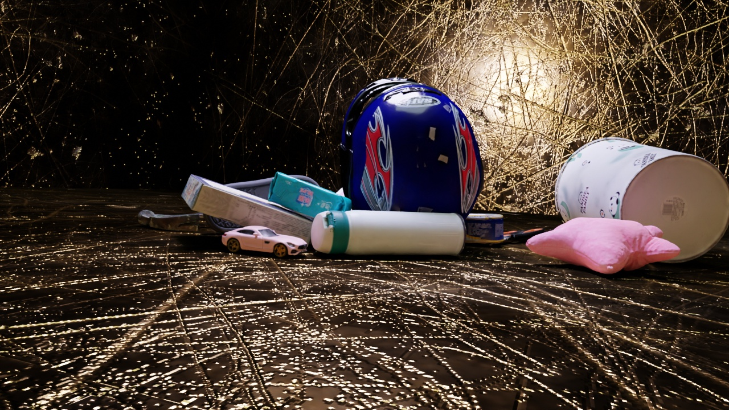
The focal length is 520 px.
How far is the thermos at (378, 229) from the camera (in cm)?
76.8
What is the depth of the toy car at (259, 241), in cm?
71.9
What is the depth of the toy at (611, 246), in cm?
74.5
